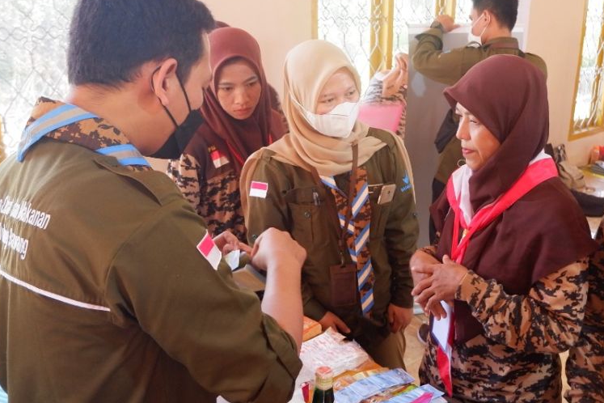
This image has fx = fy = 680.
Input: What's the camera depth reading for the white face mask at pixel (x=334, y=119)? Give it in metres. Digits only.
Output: 1.99
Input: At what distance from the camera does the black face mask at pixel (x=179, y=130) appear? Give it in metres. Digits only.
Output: 1.28
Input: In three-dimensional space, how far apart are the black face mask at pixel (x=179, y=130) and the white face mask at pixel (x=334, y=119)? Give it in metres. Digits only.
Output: 0.76
